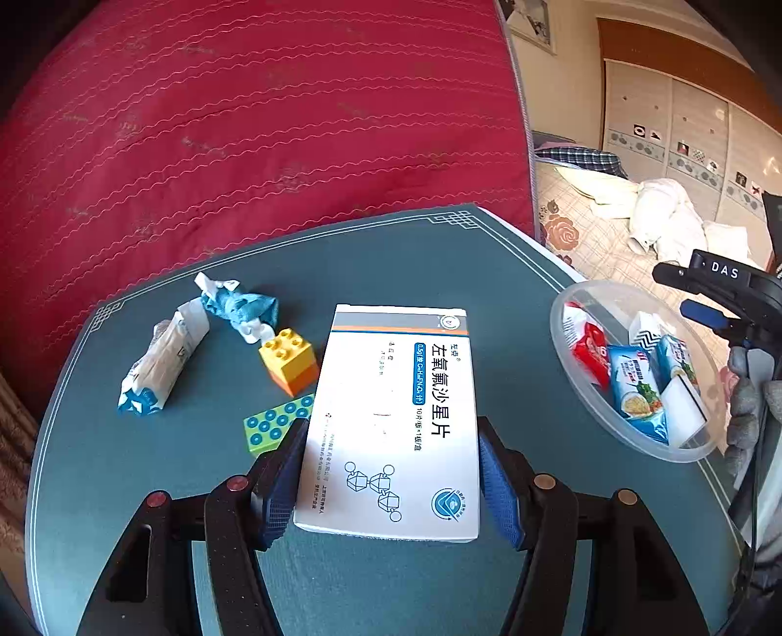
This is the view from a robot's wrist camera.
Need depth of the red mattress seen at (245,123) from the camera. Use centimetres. 40.4 centimetres, roughly.
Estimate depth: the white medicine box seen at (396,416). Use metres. Its depth is about 0.107 metres.
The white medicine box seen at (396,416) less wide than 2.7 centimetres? no
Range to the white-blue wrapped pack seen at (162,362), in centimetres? 21.6 centimetres or so.
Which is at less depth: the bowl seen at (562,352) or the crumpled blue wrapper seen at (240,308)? That's the bowl.
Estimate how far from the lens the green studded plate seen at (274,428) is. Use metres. Roughly 0.197 metres.
